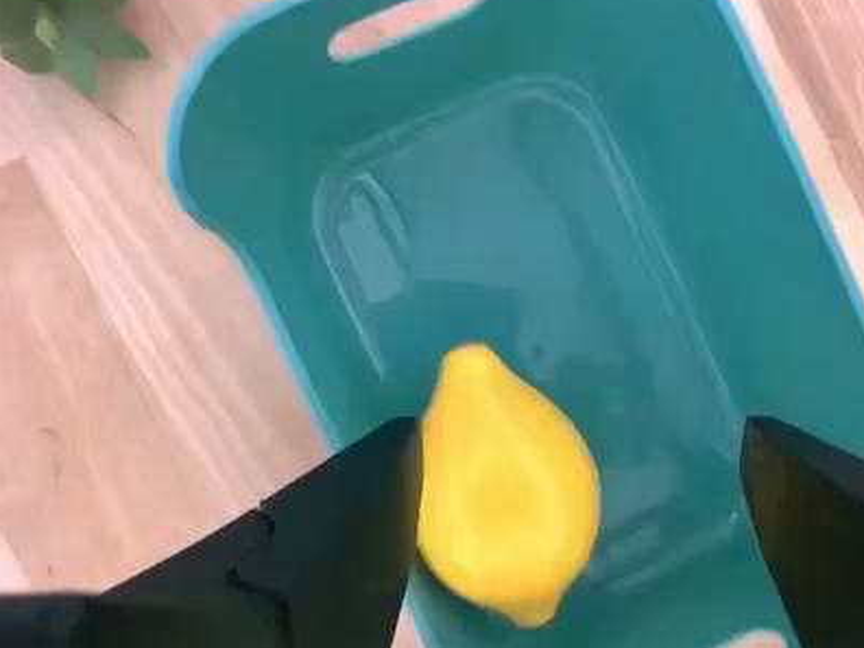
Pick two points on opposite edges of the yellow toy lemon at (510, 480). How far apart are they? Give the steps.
Actual size ≈ 5.0 cm
Edges: (507, 615), (513, 373)
Size in the image = √((513 − 507)² + (615 − 373)²) = 242 px
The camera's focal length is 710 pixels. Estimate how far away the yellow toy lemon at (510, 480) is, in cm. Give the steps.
Depth = focal length × actual size ÷ size in the image = 710 × 5.0 ÷ 242 = 14.7 cm
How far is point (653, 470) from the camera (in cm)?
18.4
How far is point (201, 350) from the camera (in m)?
0.175
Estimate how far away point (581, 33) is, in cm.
16.1
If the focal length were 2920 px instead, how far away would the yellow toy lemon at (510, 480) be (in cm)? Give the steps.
Depth = focal length × actual size ÷ size in the image = 2920 × 5.0 ÷ 242 = 60.3 cm
